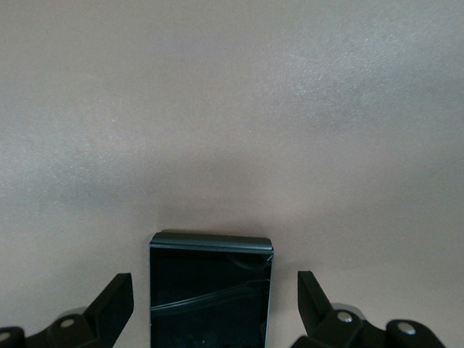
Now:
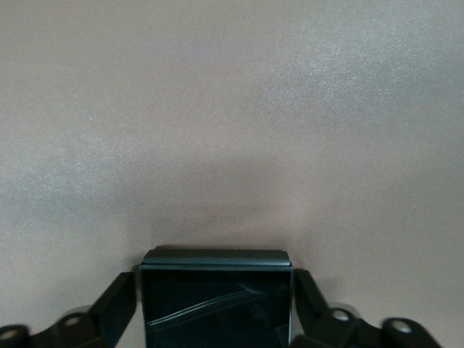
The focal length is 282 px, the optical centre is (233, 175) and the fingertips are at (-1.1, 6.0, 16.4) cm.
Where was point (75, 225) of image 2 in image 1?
[93, 208]
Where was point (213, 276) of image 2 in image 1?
[209, 256]
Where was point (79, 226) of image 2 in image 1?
[97, 210]
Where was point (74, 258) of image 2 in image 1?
[91, 236]
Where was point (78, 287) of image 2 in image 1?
[93, 261]
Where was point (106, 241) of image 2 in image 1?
[119, 224]
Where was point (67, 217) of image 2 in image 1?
[87, 202]
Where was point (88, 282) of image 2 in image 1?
[102, 257]
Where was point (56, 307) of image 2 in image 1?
[73, 278]
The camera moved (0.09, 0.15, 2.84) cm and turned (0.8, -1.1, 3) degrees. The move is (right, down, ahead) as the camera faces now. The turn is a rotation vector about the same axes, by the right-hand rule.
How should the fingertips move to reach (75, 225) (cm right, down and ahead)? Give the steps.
In image 1: (93, 208)
Lens distortion: small
Corrected for the turn = (93, 208) rotated by (-0.8, 1.1, -3) degrees = (101, 219)
Shift in x = 101 - 75 = 26 px
Pixels from centre = 101 - 233 = -132 px
Depth = (focal length * move right - pixels from centre * move ahead) / shift = (282 * 0.09 - (-132) * 2.84) / 26 = (25.38 - (-374.88)) / 26 = 400.26 / 26 = 15.4 cm
Right of the camera ~ -8.8 cm
Down from the camera ~ 2.8 cm
Offset = (right, down, depth) - fingertips = (-8.8, 2.8, 15.4) - (-1.1, 6.0, 16.4) = (-7.7, -3.2, -1.0) cm
Between the fingers? no
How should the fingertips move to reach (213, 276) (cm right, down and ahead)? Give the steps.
In image 1: (209, 256)
Lens distortion: small
Corrected for the turn = (209, 256) rotated by (-0.8, 1.1, -3) degrees = (219, 261)
Shift in y = 261 - 276 = -15 px
Pixels from centre = 261 - 175 = 86 px
Depth = (focal length * move down - pixels from centre * move ahead) / shift = (282 * 0.15 - 86 * 2.84) / (-15) = (42.3 - 244.24) / (-15) = -201.94 / (-15) = 13.5 cm
Right of the camera = (x - centre x) * depth / focal length = (213 - 233) * 13.5 / 282 = -1.0 cm
Down from the camera = (y - centre y) * depth / focal length = (276 - 175) * 13.5 / 282 = 4.8 cm
Offset = (right, down, depth) - fingertips = (-1.0, 4.8, 13.5) - (-1.1, 6.0, 16.4) = (0.1, -1.2, -2.9) cm
Between the fingers? maybe
